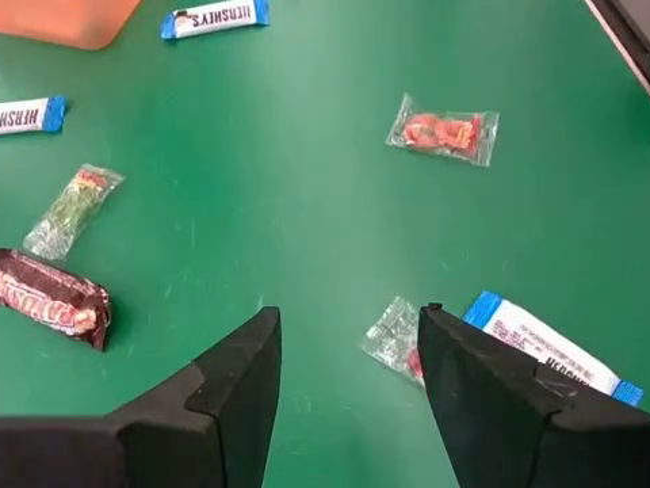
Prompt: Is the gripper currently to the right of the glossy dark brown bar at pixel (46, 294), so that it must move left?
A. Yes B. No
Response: A. Yes

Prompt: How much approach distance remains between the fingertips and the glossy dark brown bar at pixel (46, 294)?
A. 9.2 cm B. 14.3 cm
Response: B. 14.3 cm

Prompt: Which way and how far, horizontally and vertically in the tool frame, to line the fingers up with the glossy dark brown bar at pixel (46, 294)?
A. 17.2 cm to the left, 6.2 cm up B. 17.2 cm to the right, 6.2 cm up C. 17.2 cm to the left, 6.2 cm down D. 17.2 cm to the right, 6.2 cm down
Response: C. 17.2 cm to the left, 6.2 cm down

